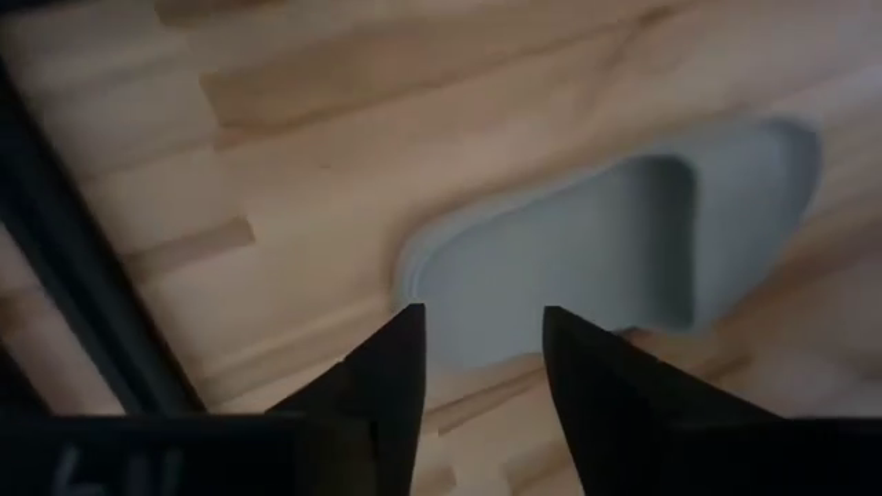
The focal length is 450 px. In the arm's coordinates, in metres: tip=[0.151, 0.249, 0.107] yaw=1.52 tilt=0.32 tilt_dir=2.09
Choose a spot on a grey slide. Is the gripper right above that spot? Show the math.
Grey slide: at (638, 241)
Where the gripper would land: (408, 258)
Offset right in the picture ≈ 0.116 m
Offset up in the picture ≈ 0.003 m
Picture right, in the arm's axes = (cos(yaw), sin(yaw)) = (cos(1.52), sin(1.52)) = (0.051, 0.999)
Picture up, in the arm's axes = (-sin(yaw), cos(yaw)) = (-0.999, 0.051)
Move = offset right × picture right + offset up × picture up = 0.116 × (0.051, 0.999) + 0.003 × (-0.999, 0.051) = (0.003, 0.116) m
New position = tip + move = (0.151, 0.249) + (0.003, 0.116) = (0.154, 0.365) m
Distance to move = √(0.003² + 0.116²) = 0.116 m
Lined up (within 0.02 m)? 0.116 ≥ 0.02, so no
